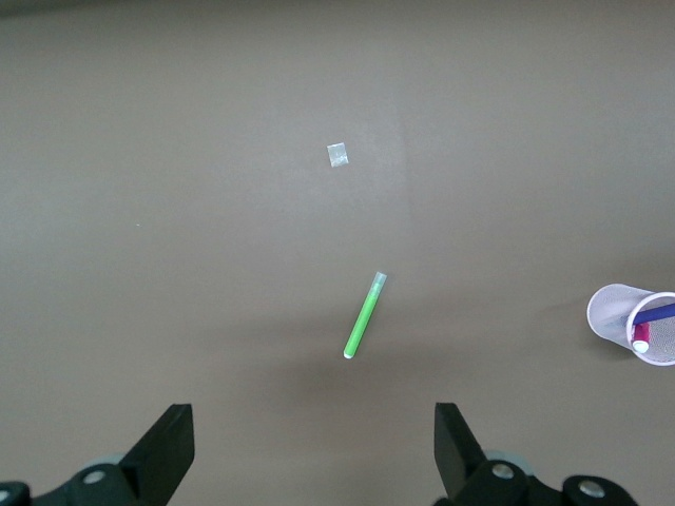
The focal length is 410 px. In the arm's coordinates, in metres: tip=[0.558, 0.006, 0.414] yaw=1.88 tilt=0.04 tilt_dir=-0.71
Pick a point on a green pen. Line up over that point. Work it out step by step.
Green pen: at (371, 299)
Where the gripper would land: (344, 269)
Gap right in the picture ≈ 0.039 m
Gap up in the picture ≈ -0.043 m
Picture right, in the arm's axes = (cos(yaw), sin(yaw)) = (cos(1.88), sin(1.88)) = (-0.304, 0.953)
Picture up, in the arm's axes = (-sin(yaw), cos(yaw)) = (-0.953, -0.304)
Move = gap right × picture right + gap up × picture up = 0.039 × (-0.304, 0.953) + (-0.043) × (-0.953, -0.304) = (0.029, 0.050) m
Goal = tip + move = (0.558, 0.006) + (0.029, 0.050) = (0.587, 0.056) m
Distance to move = √(0.029² + 0.050²) = 0.058 m
Lined up before moving (within 0.02 m)? 0.058 ≥ 0.02, so no
